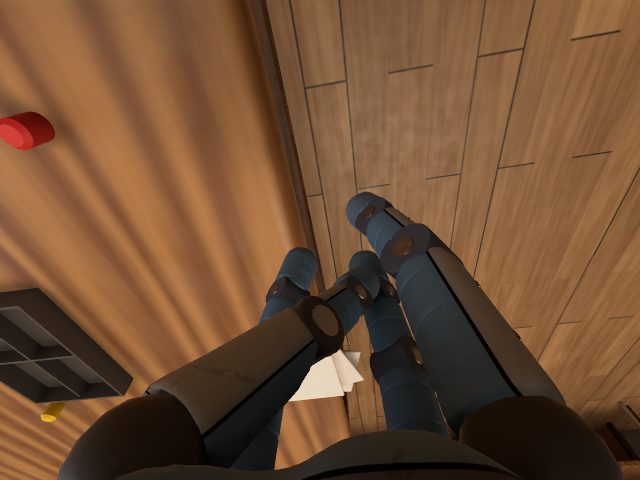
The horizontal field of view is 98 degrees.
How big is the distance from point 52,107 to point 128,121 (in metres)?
0.048

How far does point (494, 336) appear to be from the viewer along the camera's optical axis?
0.049 meters

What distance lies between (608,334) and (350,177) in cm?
183.4

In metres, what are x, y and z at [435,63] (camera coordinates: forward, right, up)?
(0.838, 0.345, 0.527)

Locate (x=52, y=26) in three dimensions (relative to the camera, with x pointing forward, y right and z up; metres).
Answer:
(0.163, -0.155, 0.124)

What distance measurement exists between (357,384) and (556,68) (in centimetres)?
192.1

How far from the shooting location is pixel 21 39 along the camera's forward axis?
166 millimetres

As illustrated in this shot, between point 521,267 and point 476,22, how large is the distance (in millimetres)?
1042

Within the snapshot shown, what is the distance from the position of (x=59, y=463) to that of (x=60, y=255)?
0.632m

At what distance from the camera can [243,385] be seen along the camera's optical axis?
0.052 meters

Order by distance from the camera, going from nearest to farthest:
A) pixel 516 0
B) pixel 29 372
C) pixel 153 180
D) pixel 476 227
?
1. pixel 153 180
2. pixel 29 372
3. pixel 516 0
4. pixel 476 227

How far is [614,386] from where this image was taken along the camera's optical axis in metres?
1.977

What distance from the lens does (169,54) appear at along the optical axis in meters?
0.171

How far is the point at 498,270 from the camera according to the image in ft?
4.351

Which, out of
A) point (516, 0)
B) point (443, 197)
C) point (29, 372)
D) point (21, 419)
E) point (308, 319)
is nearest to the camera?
point (308, 319)

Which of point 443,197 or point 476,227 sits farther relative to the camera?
point 476,227

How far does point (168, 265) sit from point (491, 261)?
138.9cm

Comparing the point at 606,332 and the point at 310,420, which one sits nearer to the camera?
the point at 310,420

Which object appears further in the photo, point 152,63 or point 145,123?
point 145,123

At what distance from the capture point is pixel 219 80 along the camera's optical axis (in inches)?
7.07

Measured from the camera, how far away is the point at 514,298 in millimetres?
1440

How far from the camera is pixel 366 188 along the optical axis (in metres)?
1.074

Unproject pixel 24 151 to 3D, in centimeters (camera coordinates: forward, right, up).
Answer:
(20.5, -21.6, 6.5)
